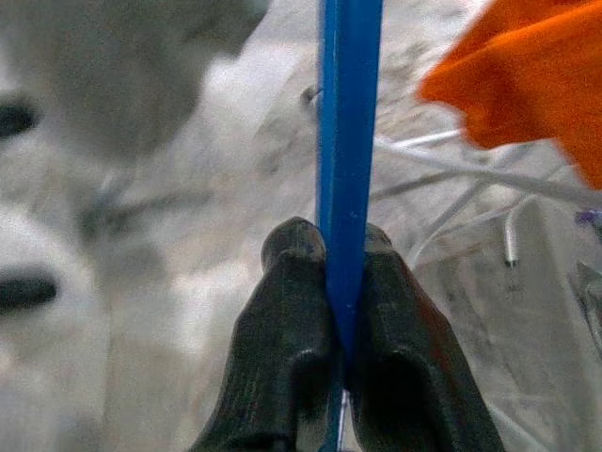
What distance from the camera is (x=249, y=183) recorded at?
2.662 feet

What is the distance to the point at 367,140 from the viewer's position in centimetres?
6.2

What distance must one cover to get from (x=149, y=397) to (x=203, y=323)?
0.525ft

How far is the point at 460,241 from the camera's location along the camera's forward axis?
1.017 meters

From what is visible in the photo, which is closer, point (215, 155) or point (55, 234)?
point (55, 234)

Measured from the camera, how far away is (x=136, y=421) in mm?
695

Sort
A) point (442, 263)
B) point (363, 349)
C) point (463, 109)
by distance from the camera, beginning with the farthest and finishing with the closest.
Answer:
point (442, 263) > point (463, 109) > point (363, 349)

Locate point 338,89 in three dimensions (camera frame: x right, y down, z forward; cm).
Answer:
(0.6, -2.1, 6.1)

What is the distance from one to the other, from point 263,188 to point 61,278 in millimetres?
407

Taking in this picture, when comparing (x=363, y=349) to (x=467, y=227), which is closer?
(x=363, y=349)

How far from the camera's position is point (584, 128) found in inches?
10.68

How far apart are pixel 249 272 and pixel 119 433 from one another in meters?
0.365

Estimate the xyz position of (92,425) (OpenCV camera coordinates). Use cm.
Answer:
(-35.9, 35.5, 66.9)

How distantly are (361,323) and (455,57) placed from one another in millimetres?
394

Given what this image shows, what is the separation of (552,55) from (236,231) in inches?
24.48

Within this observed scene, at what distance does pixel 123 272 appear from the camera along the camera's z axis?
700 millimetres

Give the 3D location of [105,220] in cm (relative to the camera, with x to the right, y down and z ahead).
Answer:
(-35.1, -0.1, 69.8)

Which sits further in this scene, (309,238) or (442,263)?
(442,263)

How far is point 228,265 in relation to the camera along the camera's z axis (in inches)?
30.46

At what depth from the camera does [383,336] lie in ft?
0.196

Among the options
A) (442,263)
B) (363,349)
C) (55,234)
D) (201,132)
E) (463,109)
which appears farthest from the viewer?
(442,263)

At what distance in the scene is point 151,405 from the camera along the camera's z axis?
2.313ft

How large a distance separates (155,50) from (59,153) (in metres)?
0.290
